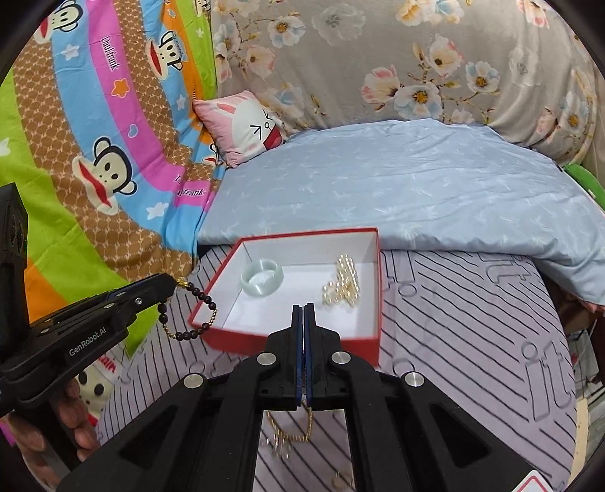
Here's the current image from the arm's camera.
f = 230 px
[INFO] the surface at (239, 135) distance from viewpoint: 84.1 centimetres
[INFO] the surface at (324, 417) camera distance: 20.2 centimetres
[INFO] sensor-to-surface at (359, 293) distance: 32.3 centimetres
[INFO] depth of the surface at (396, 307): 28.6 centimetres
